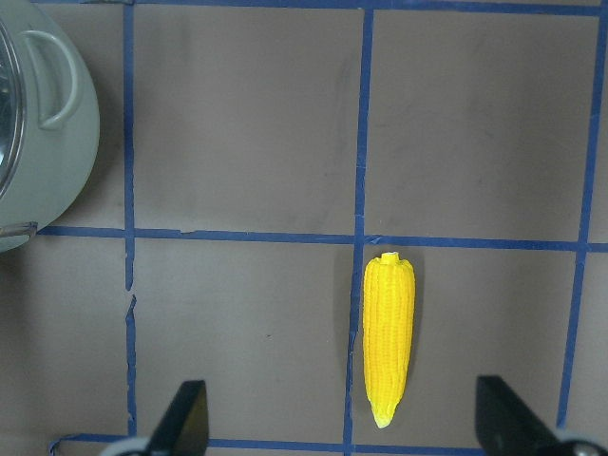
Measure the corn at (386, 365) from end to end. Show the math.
Physical span ≈ 18.5 cm
Endpoints: (384, 427), (390, 253)
Apparent span = √((390 - 384)² + (427 - 253)²) = 174 px
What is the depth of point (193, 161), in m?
0.457
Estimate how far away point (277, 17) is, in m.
0.438
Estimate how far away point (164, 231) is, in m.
0.466
